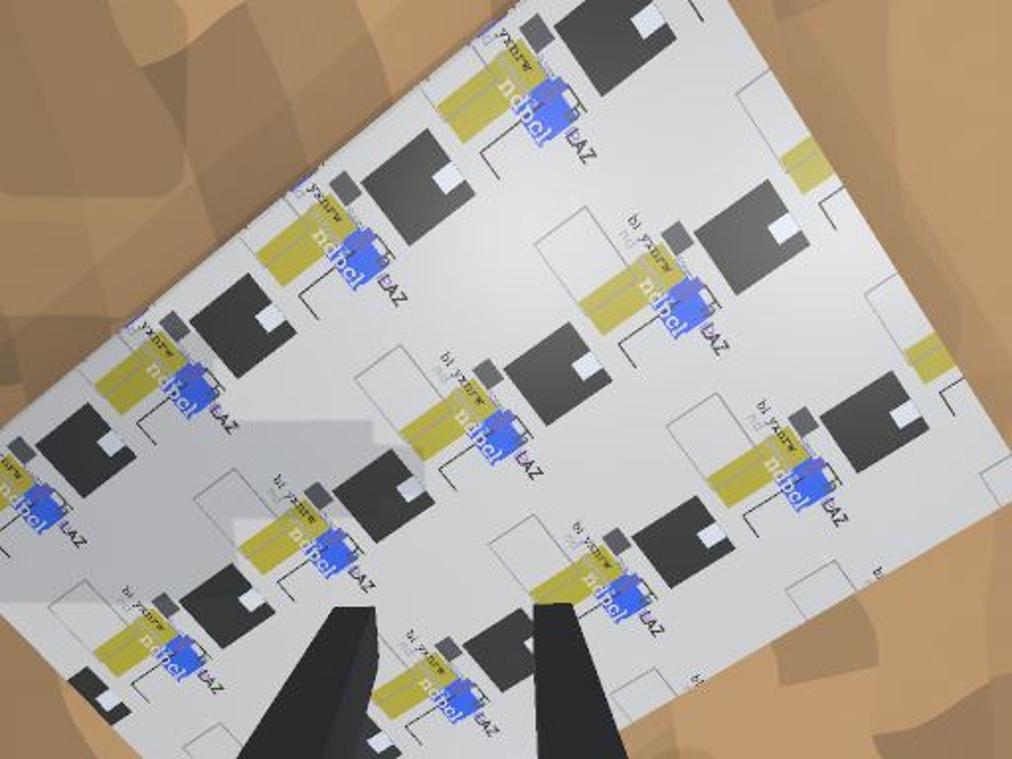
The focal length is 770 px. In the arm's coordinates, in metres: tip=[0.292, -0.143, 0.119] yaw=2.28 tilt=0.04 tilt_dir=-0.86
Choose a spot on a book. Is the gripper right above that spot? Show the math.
Book: at (499, 408)
Going straight down, the gripper lands at: (485, 471)
Error right in the image ≈ 0.004 m
Error up in the image ≈ 0.015 m
Image right, in the arm's axes = (cos(yaw), sin(yaw)) = (cos(2.28), sin(2.28)) = (-0.651, 0.759)
Image up, in the arm's axes = (-sin(yaw), cos(yaw)) = (-0.759, -0.651)
Move = error right × image right + error up × image up = 0.004 × (-0.651, 0.759) + 0.015 × (-0.759, -0.651) = (-0.014, -0.007) m
Target = tip + move = (0.292, -0.143) + (-0.014, -0.007) = (0.278, -0.150) m
Distance to move = √((-0.014)² + (-0.007)²) = 0.016 m
Lined up (within 0.02 m)? 0.016 < 0.02, so yes
